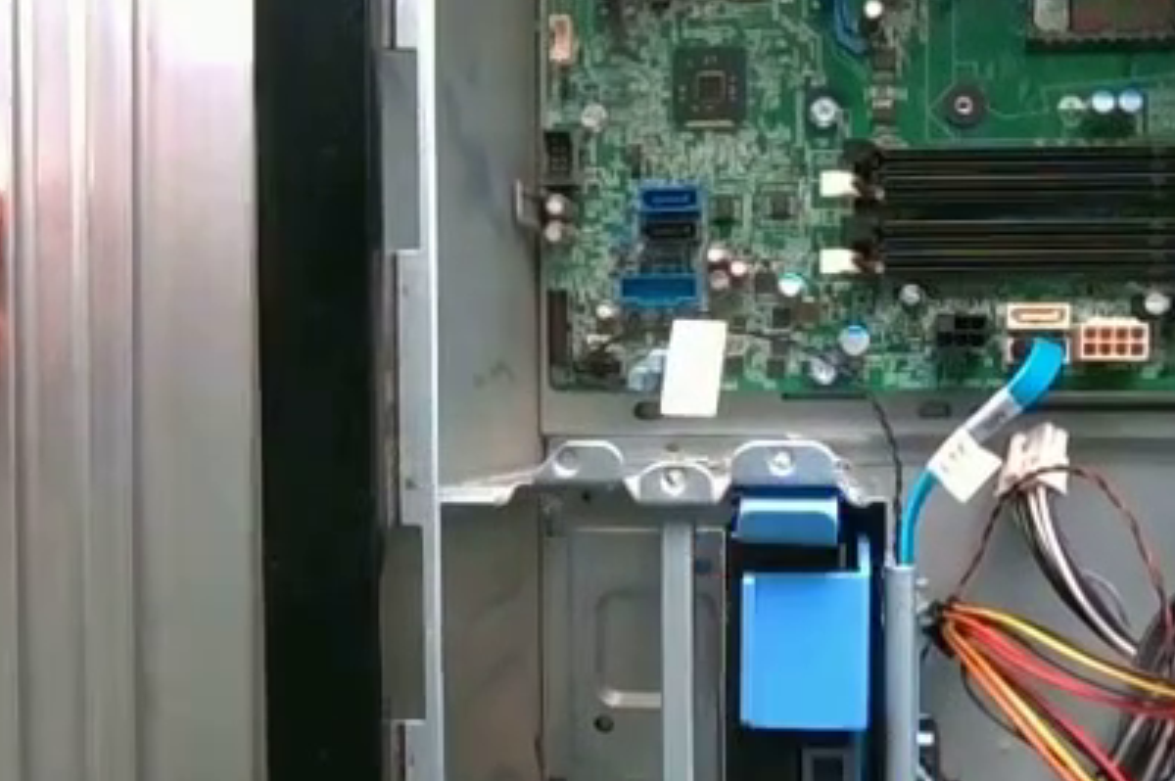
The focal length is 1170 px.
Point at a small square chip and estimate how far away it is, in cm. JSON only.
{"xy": [706, 71], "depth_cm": 33.2}
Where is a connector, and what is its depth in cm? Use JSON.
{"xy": [1117, 336], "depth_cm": 32.1}
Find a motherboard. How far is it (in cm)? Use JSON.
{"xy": [962, 48], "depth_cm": 32.7}
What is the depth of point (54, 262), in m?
0.37
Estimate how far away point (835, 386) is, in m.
0.33
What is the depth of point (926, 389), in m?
0.34
